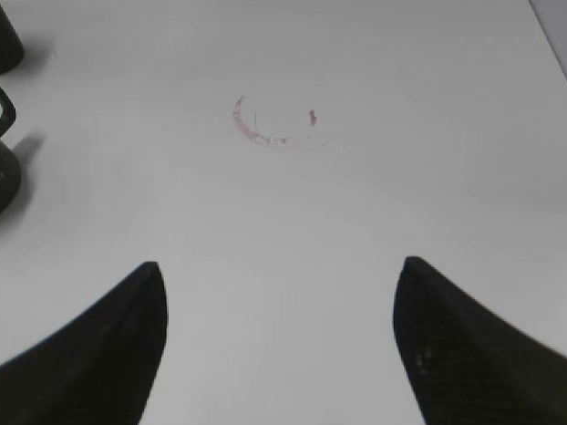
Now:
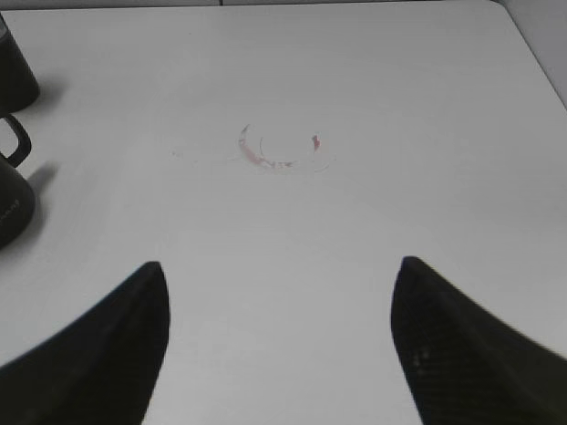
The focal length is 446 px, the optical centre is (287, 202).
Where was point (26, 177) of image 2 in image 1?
[11, 147]
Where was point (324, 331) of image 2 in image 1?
[316, 315]
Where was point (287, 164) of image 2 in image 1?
[283, 140]
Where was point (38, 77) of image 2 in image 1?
[23, 38]
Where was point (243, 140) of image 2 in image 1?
[238, 113]
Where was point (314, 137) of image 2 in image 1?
[311, 112]
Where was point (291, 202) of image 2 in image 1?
[285, 181]
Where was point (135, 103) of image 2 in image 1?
[124, 69]
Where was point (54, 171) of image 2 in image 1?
[40, 140]
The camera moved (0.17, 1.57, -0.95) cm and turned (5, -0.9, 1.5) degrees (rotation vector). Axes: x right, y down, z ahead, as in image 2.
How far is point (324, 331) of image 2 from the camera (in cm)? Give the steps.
In image 1: (316, 315)
Lens distortion: small
With the camera's turn undone = (316, 315) rotated by (-5, 0.9, -1.5) degrees = (327, 357)
Parallax in y = 357 - 331 = 26 px
Pixels from centre = 357 - 202 = 155 px
Depth = (focal length * move down - pixels from centre * move ahead) / parallax = (446 * 1.57 - 155 * (-0.95)) / 26 = (700.22 - (-147.25)) / 26 = 847.47 / 26 = 32.6 cm
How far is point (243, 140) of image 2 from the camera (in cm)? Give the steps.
In image 1: (238, 113)
Lens distortion: small
With the camera's turn undone = (238, 113) rotated by (-5, 0.9, -1.5) degrees = (244, 154)
Parallax in y = 154 - 140 = 14 px
Pixels from centre = 154 - 202 = -48 px
Depth = (focal length * move down - pixels from centre * move ahead) / parallax = (446 * 1.57 - (-48) * (-0.95)) / 14 = (700.22 - 45.6) / 14 = 654.62 / 14 = 46.8 cm
